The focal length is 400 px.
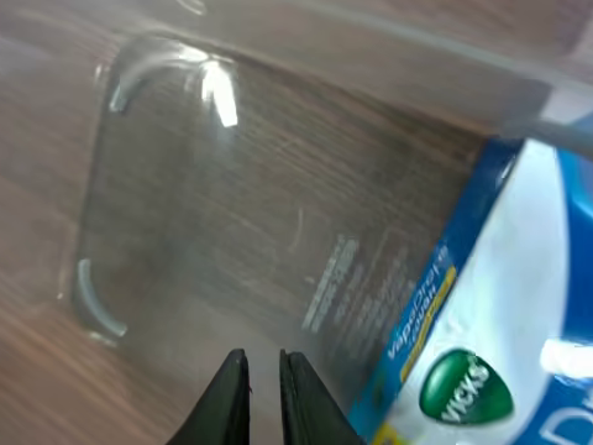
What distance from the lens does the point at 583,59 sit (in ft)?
0.342

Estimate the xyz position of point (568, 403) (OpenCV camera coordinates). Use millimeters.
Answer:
(58, 39, 88)

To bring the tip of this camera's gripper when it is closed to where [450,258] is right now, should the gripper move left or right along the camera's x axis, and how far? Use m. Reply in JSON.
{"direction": "right", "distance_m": 0.043}

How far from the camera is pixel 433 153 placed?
0.115 metres

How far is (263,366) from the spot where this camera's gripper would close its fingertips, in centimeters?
4.7

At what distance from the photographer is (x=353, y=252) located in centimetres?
12.5

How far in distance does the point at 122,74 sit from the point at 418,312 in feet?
0.374

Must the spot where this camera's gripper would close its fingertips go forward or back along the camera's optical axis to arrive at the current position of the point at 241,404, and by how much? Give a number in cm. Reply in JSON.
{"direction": "back", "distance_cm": 2.2}

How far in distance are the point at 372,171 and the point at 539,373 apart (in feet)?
0.209

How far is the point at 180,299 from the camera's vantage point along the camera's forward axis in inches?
5.45

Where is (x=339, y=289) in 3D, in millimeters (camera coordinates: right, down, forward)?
(13, 21, 128)

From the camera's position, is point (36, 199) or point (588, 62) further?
point (36, 199)

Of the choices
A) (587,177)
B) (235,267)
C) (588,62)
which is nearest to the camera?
(587,177)

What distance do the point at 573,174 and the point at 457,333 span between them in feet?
0.130

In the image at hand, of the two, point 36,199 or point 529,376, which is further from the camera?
point 36,199

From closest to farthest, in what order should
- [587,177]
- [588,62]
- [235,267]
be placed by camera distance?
[587,177] → [588,62] → [235,267]

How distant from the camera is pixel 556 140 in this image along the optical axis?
10.9cm

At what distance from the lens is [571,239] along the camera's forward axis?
8.2 centimetres

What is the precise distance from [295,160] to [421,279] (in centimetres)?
5.1

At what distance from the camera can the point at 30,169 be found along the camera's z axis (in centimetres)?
13.7

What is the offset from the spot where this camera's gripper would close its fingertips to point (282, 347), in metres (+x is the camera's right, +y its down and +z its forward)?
(0.001, 0.008, 0.041)

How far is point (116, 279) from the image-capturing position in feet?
0.464

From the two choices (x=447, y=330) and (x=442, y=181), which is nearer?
(x=447, y=330)

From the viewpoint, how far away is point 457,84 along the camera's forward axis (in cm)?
11.0

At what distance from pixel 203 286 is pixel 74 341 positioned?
62 millimetres

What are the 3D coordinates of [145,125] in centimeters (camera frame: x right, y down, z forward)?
(-4.9, -3.1, 12.7)

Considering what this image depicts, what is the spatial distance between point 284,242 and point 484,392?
66 millimetres
